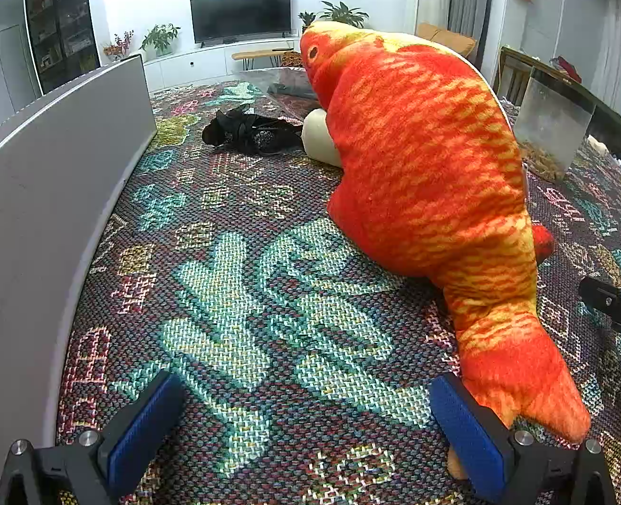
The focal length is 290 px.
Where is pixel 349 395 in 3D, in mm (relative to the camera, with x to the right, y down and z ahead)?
(16, 56, 105)

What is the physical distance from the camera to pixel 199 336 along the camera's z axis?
121 millimetres

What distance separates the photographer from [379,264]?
0.456 ft

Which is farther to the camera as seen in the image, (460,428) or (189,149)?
(189,149)

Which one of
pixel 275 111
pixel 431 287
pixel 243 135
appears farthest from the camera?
pixel 275 111

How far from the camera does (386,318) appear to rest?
13.1 cm

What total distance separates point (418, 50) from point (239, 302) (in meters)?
0.146

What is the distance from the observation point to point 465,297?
0.110 metres

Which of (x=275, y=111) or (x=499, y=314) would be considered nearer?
(x=499, y=314)

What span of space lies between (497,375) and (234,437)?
10.3cm

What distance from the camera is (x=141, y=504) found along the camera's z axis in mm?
66

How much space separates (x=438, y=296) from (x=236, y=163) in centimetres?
17.6

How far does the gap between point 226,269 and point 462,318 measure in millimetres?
116

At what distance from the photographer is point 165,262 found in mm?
151

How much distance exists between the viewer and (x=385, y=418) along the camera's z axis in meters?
0.098

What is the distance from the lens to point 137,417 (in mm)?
67

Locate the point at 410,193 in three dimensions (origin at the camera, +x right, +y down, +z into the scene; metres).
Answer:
(0.039, -0.024, 0.109)

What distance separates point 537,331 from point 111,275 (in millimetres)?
217

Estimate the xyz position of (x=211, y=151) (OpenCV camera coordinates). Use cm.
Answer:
(-8.7, -9.2, 24.1)

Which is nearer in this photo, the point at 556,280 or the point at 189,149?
the point at 556,280

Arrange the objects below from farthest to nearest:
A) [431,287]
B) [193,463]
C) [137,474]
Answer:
[431,287]
[193,463]
[137,474]

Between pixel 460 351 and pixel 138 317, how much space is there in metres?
0.154

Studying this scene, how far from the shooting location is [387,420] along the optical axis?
9.8cm
